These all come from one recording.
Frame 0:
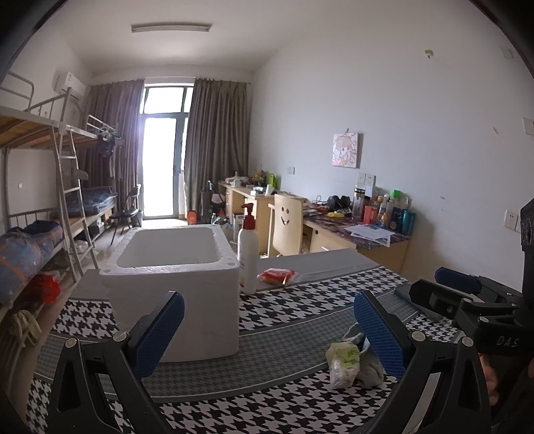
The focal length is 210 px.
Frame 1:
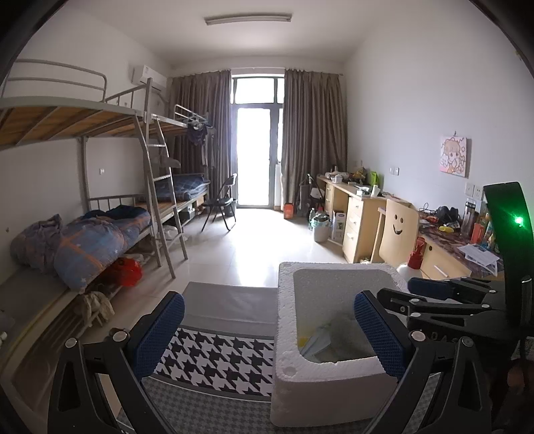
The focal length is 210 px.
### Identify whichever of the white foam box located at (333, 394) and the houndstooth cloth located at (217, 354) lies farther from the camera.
The houndstooth cloth.

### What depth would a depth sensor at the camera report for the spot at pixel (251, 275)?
Approx. 1.880 metres.

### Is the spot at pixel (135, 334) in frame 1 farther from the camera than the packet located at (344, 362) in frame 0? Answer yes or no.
No.

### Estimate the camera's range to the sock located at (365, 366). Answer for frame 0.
Approx. 0.247 metres.

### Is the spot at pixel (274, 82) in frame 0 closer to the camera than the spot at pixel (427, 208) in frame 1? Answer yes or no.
No.

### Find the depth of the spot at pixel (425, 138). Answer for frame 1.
Approx. 1.315 metres.

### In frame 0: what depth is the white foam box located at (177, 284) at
Approx. 0.207 metres.

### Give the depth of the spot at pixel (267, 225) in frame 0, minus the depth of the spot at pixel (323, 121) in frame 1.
-1.198 metres.

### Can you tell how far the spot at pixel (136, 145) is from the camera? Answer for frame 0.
Approx. 2.843 metres.

